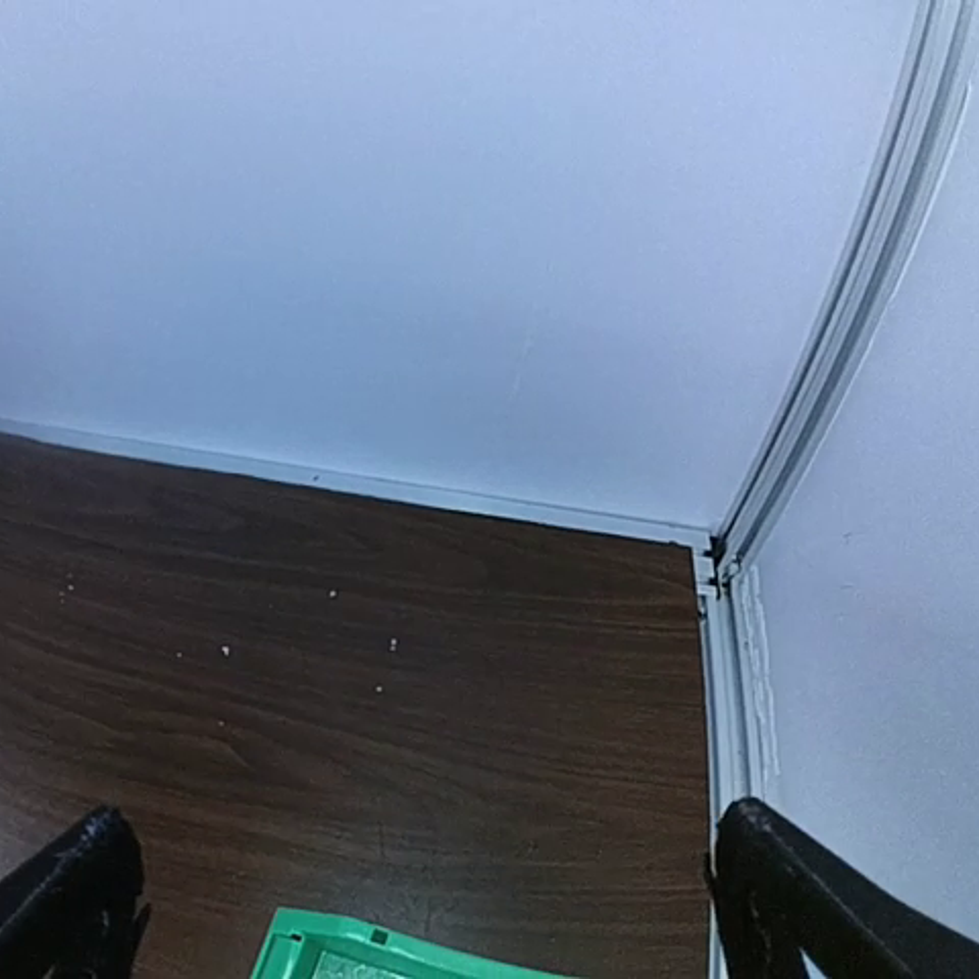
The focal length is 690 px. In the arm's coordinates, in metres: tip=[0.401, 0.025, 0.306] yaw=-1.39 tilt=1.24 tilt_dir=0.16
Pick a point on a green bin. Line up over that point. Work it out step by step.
Green bin: at (311, 947)
Spot straight below the gripper: below the image
Gap right in the image ~ -0.044 m
Gap up in the image ~ 0.024 m
Image right, in the arm's axes = (cos(yaw), sin(yaw)) = (cos(-1.39), sin(-1.39)) = (0.180, -0.984)
Image up, in the arm's axes = (-sin(yaw), cos(yaw)) = (0.984, 0.180)
Move = gap right * image right + gap up * image up = -0.044 * (0.180, -0.984) + 0.024 * (0.984, 0.180) = (0.016, 0.048) m
Goal = tip + move = (0.401, 0.025) + (0.016, 0.048) = (0.417, 0.073) m
Length of the move = sqrt(0.016**2 + 0.048**2) = 0.051 m
Lined up already (within 0.02 m)? 0.051 >= 0.02, so no
